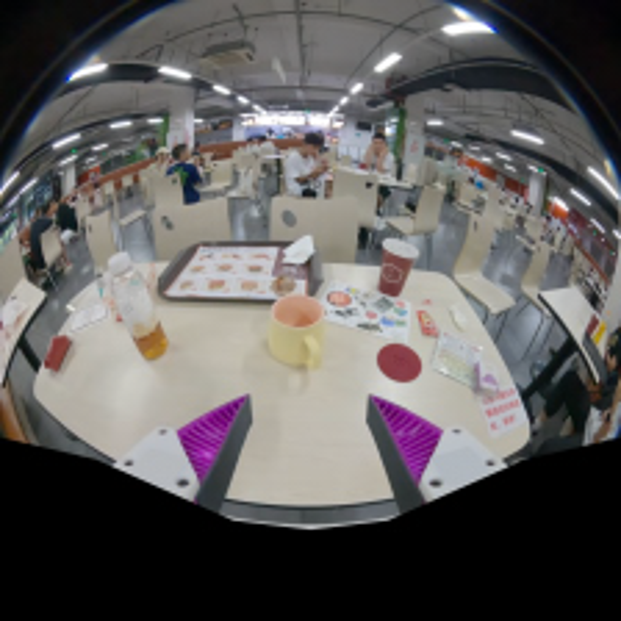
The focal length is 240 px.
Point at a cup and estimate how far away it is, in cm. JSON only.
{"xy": [295, 328], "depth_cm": 35.5}
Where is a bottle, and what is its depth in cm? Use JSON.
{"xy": [131, 292], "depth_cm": 30.2}
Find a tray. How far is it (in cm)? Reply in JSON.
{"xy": [311, 273], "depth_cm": 60.5}
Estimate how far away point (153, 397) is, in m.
0.326
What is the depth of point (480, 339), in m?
0.479
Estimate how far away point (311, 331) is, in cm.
36.2
